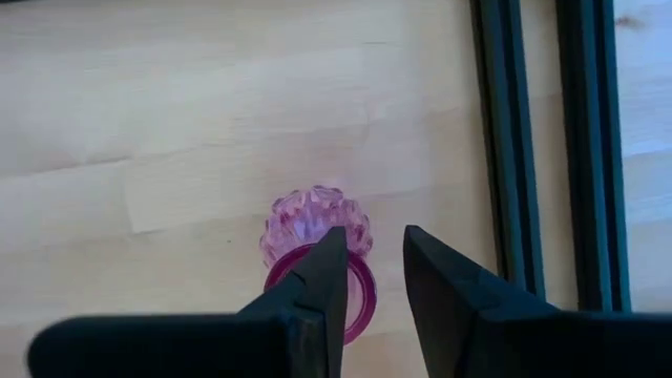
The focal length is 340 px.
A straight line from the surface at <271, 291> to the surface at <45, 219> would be 22 cm long.
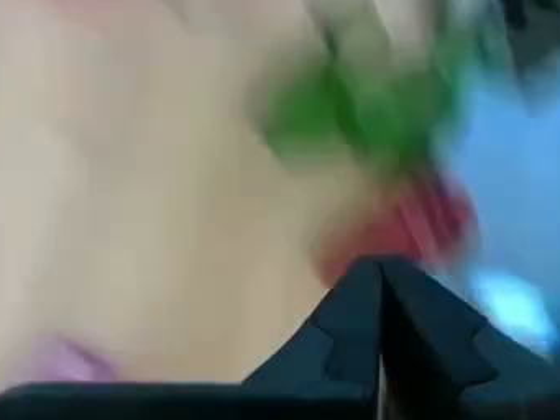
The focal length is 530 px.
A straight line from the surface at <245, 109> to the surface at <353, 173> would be 9 cm long.
